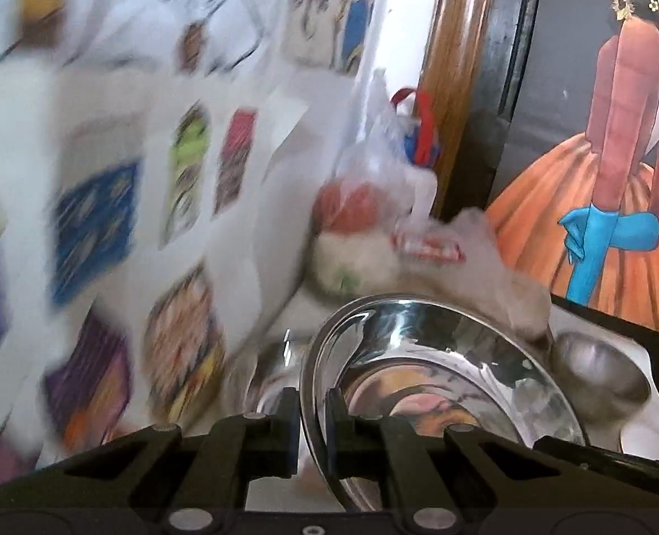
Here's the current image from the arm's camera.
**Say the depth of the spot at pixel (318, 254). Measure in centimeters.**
That's 44.6 centimeters.

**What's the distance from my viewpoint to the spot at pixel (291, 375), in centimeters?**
The spot at pixel (291, 375) sits about 29.5 centimeters away.

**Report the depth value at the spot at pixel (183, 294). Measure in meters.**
Roughly 0.222 meters from the viewpoint.

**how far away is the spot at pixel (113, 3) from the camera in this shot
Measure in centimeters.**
Somewhere near 10.5 centimeters.

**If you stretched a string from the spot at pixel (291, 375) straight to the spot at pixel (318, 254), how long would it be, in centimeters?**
Approximately 17.8 centimeters.

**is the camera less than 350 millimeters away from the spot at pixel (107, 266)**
Yes

